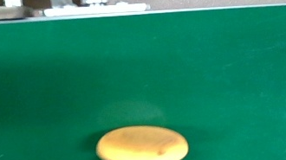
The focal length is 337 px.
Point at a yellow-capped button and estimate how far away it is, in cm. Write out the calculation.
Position in the image: (142, 151)
Edges: (96, 150), (188, 150)
Size in the image = 188 - 96 = 92 px
True size ≈ 4.1 cm
Distance from the camera = focal length × true size / size in the image = 337 × 4.1 / 92 = 15.0 cm
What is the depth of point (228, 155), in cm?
16.9
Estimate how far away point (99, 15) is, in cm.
14.7
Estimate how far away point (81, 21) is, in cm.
14.7
